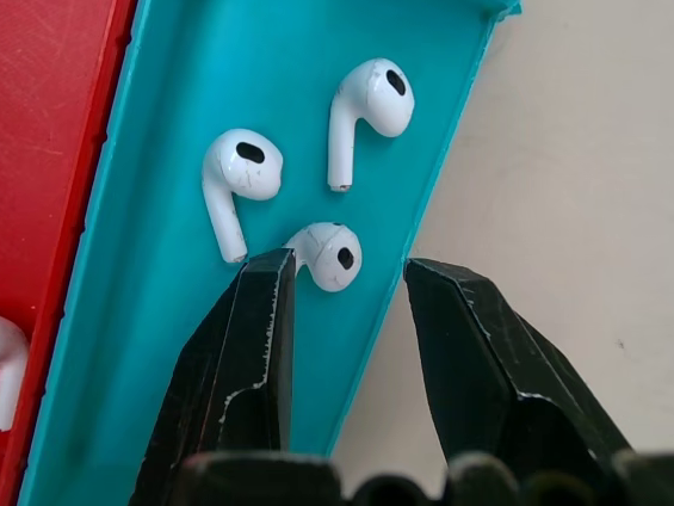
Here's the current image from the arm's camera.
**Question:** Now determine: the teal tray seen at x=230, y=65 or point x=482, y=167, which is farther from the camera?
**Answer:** point x=482, y=167

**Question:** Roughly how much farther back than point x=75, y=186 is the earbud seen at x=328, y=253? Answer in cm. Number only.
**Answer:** 3.2

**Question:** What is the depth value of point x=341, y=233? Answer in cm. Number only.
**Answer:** 11.3

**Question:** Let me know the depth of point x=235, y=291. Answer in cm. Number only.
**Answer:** 7.6

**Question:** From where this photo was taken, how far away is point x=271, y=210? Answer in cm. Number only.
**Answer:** 11.7

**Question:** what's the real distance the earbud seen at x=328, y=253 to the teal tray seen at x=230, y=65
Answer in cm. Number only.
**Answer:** 4.8

